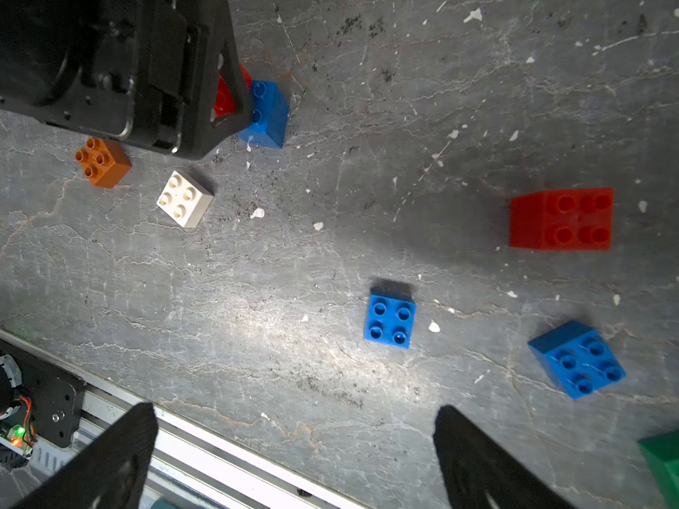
In this image, the depth of the loose blue brick @ [390, 318] is roughly 8.2 inches.
The estimated depth of the point at [297, 313] from the camera is 9.2 inches.
The camera is separated from the point at [219, 254] by 9.3 inches.
The camera is separated from the point at [164, 298] by 9.5 inches.
